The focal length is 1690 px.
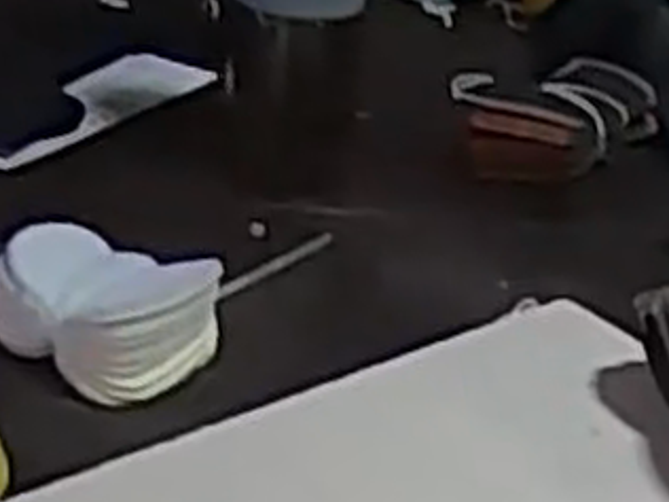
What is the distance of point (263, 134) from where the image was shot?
116.8cm

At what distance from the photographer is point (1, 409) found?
811mm

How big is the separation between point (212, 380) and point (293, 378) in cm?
4.0

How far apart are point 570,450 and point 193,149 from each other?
432mm

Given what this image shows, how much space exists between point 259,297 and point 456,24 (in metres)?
0.524

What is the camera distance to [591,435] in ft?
2.657

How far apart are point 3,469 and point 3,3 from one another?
2.264 ft

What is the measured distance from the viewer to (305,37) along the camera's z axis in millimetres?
1242

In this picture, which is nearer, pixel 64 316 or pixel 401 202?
pixel 64 316

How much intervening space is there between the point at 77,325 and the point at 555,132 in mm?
398

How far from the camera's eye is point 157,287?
0.857m

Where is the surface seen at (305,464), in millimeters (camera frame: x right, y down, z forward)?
(-13, 99, 783)

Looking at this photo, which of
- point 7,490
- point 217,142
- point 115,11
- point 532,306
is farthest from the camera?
point 115,11

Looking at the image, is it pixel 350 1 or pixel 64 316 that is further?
pixel 350 1

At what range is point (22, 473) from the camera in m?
0.763

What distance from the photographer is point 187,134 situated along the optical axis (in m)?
1.157

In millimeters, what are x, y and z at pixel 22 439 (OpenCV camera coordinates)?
(-143, 86, 786)

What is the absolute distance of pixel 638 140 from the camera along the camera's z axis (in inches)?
44.70

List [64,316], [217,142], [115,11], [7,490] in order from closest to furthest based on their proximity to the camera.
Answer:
[7,490] → [64,316] → [217,142] → [115,11]

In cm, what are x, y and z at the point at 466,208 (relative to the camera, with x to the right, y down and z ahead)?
(8.5, -2.7, 108.1)

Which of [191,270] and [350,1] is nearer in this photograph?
[191,270]

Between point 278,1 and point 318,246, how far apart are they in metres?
0.151

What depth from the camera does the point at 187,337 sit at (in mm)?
850
